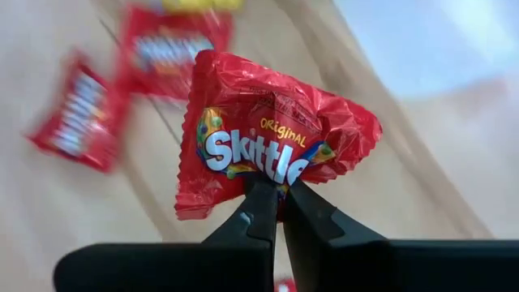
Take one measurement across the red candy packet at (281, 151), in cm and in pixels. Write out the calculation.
Real size ~ 6.9 cm
Opposite edges: (184, 132), (353, 166)
Apparent size = sqrt((353 - 184)**2 + (166 - 132)**2) = 172 px
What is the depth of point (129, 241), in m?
0.184
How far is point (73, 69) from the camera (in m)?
0.195
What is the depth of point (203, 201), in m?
0.105
